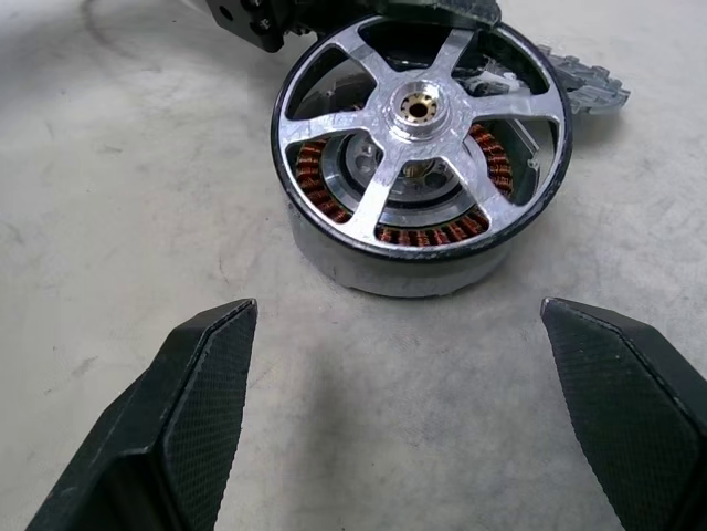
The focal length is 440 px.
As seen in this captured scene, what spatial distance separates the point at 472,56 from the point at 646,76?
135 millimetres

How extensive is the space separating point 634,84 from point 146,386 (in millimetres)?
248

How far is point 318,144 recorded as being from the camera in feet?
0.476

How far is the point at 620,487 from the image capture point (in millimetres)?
72

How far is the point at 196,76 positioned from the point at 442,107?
141 millimetres

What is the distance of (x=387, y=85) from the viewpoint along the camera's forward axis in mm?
127

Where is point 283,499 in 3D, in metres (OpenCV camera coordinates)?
(-0.017, 0.061, 0.113)

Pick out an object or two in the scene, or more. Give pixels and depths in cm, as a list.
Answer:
- spoked rotor (424, 143): 12.4 cm
- motor housing (397, 272): 12.8 cm

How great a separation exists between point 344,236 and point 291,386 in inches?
1.87

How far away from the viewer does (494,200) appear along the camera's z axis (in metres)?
0.122

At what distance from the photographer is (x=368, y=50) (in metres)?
0.136

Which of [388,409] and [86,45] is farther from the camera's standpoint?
[86,45]

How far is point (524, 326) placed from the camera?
0.459 ft

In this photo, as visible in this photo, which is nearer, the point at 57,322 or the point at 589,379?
the point at 589,379

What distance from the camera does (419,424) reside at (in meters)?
0.124

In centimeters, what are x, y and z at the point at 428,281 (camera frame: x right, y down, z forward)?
(2.4, 0.5, 13.2)

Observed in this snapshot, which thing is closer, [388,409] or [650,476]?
[650,476]

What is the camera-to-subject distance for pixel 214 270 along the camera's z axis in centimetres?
15.1
